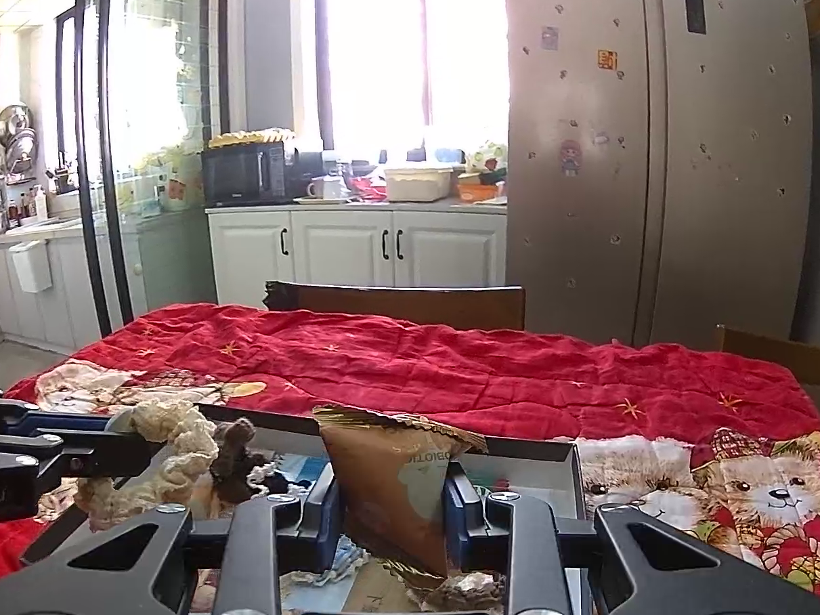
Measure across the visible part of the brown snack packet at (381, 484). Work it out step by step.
Physical size: about 3.8 cm
Opposite edges: (362, 546), (404, 414)
Size in pixels = sqrt((404 - 362)^2 + (546 - 414)^2) = 139 px
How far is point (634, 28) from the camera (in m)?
1.02
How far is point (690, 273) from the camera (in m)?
1.21
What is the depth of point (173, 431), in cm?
18.9
